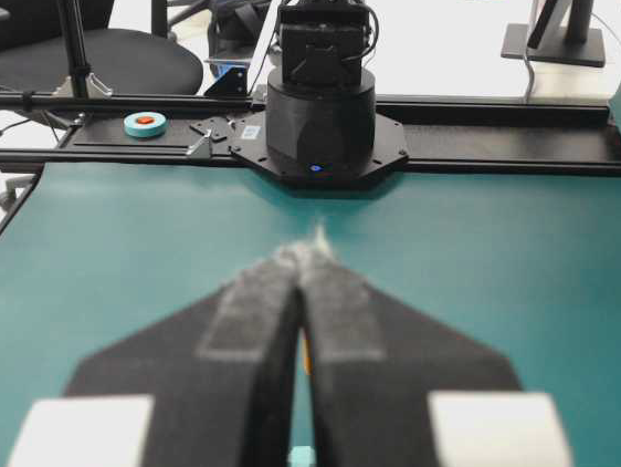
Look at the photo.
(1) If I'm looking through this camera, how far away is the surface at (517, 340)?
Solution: 47.4 centimetres
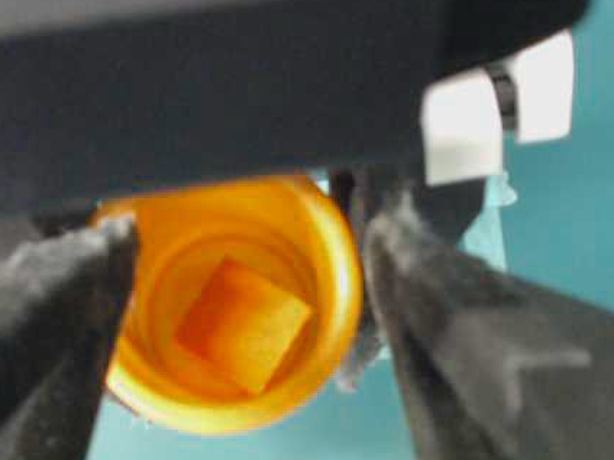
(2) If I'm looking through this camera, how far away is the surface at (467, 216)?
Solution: 19.4 centimetres
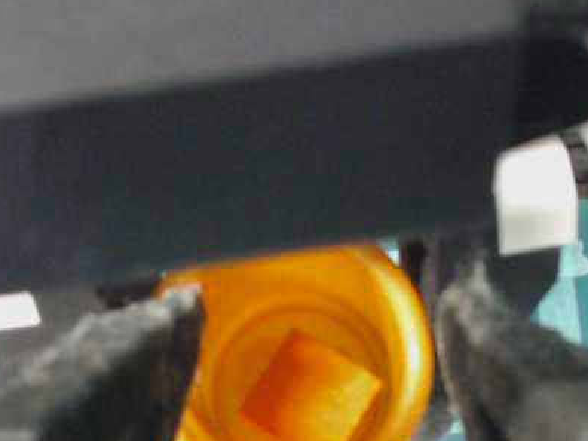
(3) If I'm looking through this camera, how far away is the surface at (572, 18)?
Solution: 8.1 centimetres
